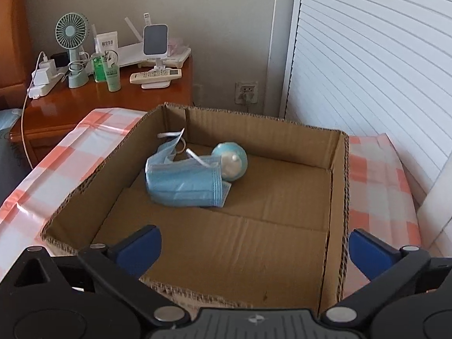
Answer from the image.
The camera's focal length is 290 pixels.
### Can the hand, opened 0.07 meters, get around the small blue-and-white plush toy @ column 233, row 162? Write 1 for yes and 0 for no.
1

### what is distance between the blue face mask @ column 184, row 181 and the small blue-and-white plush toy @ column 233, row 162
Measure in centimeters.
It comes to 6.0 centimeters.

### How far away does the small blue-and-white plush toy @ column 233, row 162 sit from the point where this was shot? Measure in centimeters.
It's roughly 33.3 centimeters from the lens.

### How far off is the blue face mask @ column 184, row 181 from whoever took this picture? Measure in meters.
Looks like 0.310 meters.

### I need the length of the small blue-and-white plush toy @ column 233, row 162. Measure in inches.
It's 1.8 inches long.

